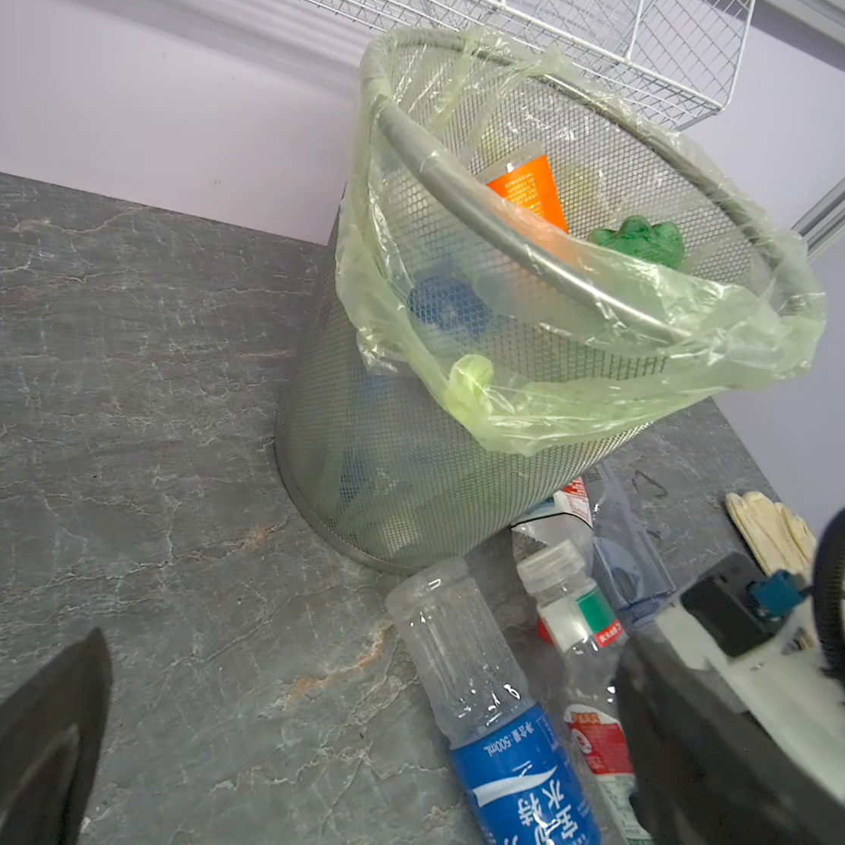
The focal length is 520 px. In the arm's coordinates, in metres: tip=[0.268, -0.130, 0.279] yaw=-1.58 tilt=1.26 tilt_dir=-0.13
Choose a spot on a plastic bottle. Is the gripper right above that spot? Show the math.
Plastic bottle: pixel (510, 760)
Spot straight below the gripper: (164, 834)
Gap right in the image ≈ 0.181 m
Gap up in the image ≈ 0.030 m
Image right, in the arm's axes = (cos(yaw), sin(yaw)) = (cos(-1.58), sin(-1.58)) = (-0.009, -1.000)
Image up, in the arm's axes = (-sin(yaw), cos(yaw)) = (1.000, -0.009)
Move = gap right · image right + gap up · image up = 0.181 · (-0.009, -1.000) + 0.030 · (1.000, -0.009) = (0.028, -0.181) m
New position = tip + move = (0.268, -0.130) + (0.028, -0.181) = (0.296, -0.311) m
Length of the move = √(0.028² + (-0.181)²) = 0.183 m
Lined up (within 0.02 m)? 0.183 ≥ 0.02, so no
